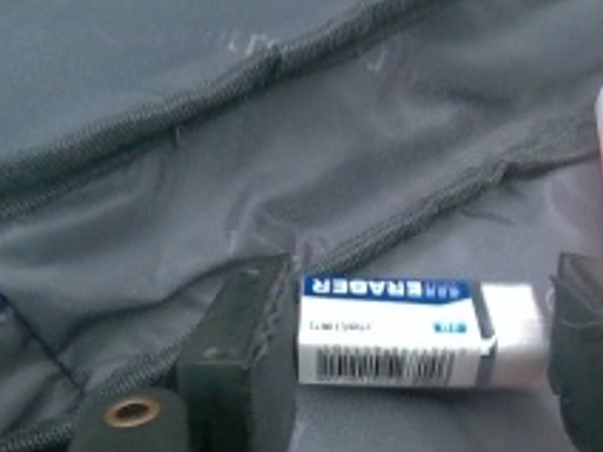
Of the pair the eraser @ (416, 334) and the point at (425, 231), the one farther out is the point at (425, 231).
The open pencil case @ (197, 211) has a depth from the camera of 4.9 in.
The depth at the point at (544, 251) is 4.9 in.
The depth at the point at (44, 143) is 4.4 in.
The eraser @ (416, 334) and the point at (550, 208) are 2.4 in apart.
The camera's distance to the point at (197, 55) comes out to 4.9 in.
